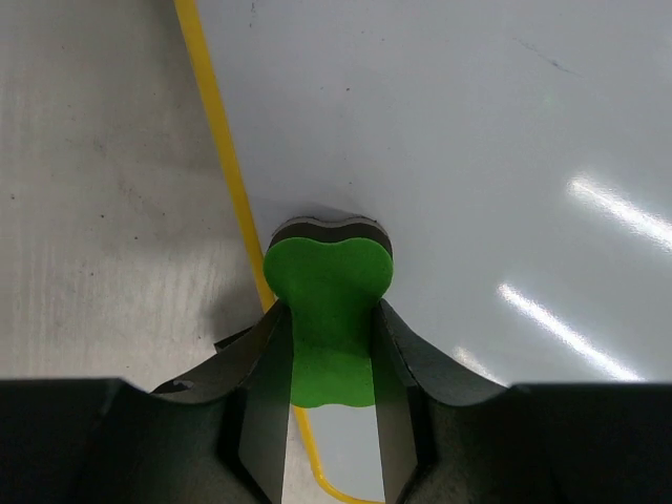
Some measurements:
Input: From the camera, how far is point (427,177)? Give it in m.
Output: 0.13 meters
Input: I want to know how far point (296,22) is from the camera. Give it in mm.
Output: 109 millimeters
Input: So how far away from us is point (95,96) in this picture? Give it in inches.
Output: 5 inches
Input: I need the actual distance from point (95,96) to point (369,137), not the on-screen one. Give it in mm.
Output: 92 millimeters
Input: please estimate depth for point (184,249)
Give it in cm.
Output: 16 centimeters
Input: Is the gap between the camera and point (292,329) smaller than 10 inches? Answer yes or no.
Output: Yes
